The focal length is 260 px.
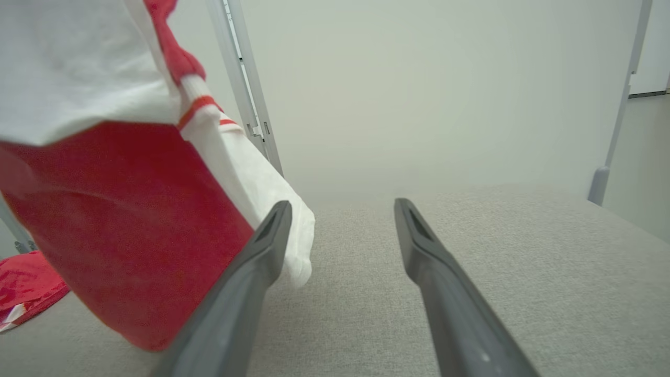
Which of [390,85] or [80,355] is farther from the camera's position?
[390,85]

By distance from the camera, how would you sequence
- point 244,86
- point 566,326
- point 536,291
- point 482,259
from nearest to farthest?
point 566,326
point 536,291
point 482,259
point 244,86

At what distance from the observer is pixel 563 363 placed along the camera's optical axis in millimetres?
190

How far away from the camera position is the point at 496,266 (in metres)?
0.288

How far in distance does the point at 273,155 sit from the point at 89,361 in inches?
23.24

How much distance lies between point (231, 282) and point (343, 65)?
684 millimetres

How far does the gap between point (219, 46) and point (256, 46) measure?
0.315 ft

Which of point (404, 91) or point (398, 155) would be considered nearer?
point (404, 91)

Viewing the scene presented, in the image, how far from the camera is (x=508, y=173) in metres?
0.754

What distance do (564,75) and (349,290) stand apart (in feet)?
2.597

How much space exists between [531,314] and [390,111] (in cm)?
57.2

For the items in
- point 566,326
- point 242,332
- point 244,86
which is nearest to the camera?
point 242,332

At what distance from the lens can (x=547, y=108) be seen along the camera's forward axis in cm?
67.5

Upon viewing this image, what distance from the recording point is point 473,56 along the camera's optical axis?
2.087 ft

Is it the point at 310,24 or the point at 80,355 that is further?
the point at 310,24

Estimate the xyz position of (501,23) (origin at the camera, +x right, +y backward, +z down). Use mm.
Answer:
(405, -604, -398)

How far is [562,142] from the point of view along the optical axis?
2.328 ft

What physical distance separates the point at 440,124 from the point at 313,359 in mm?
663

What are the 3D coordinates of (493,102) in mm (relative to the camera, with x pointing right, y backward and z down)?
(424, -678, -229)

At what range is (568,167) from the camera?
0.738m

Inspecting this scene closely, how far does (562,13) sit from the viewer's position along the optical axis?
1.923ft

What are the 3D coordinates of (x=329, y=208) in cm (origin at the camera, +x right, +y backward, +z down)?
(-0.8, -48.1, 3.8)

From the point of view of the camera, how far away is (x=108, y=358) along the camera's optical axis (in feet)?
0.827
